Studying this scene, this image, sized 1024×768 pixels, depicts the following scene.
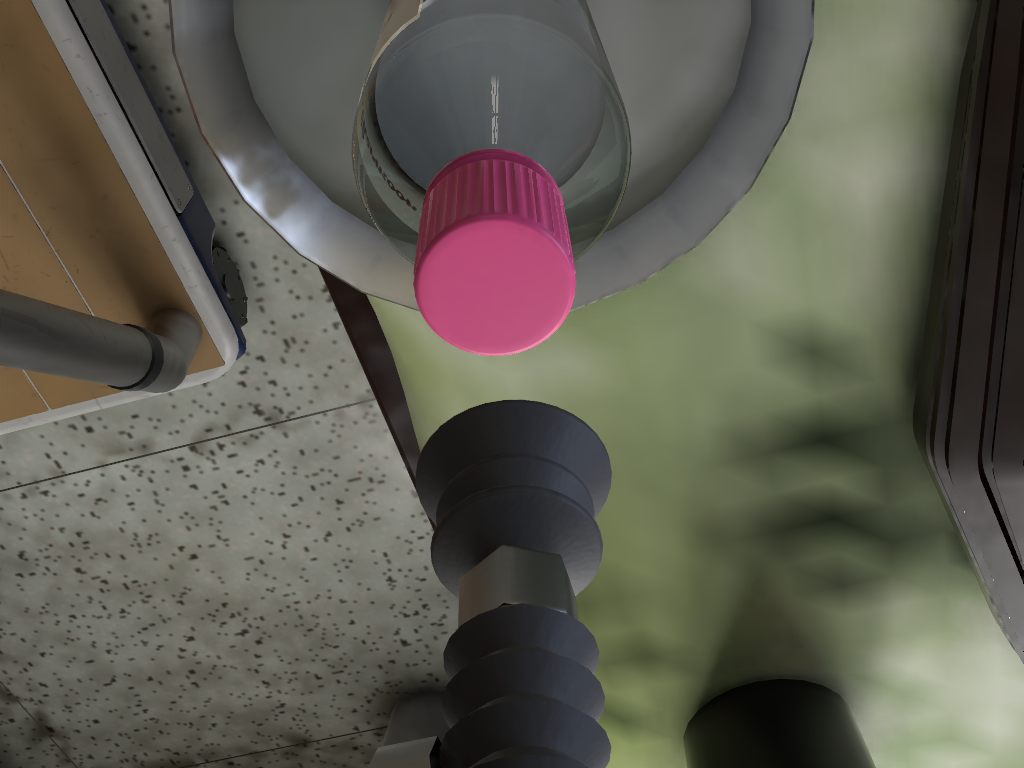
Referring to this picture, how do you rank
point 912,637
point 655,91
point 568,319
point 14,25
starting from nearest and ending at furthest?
point 655,91
point 568,319
point 912,637
point 14,25

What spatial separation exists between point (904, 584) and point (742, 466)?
0.372 feet

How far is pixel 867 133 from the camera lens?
0.329 metres

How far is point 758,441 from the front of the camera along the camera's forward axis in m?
0.404

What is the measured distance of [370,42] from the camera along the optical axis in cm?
30.6

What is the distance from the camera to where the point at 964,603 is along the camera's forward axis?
464mm

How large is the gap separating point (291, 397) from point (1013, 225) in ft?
3.067

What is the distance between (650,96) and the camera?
31.8 cm

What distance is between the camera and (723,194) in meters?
0.321

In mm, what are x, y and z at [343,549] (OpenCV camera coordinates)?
(-223, 219, 1289)

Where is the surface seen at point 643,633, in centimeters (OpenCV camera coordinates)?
(6.3, 12.0, 46.9)

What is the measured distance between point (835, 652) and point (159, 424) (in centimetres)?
90.3

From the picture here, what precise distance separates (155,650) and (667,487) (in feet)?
3.874

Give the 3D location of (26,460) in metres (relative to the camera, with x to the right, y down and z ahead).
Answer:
(-0.594, 0.094, 1.192)

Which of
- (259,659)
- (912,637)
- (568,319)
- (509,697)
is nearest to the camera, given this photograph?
(509,697)

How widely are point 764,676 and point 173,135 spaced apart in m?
0.773

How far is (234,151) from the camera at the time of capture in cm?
31.0

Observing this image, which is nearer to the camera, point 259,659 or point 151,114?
point 151,114

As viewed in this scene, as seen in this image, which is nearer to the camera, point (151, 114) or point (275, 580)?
point (151, 114)

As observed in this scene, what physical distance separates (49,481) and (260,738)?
0.554 meters

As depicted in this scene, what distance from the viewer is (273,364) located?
1.123 meters

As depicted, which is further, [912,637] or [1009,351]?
[912,637]

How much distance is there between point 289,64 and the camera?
1.016 ft
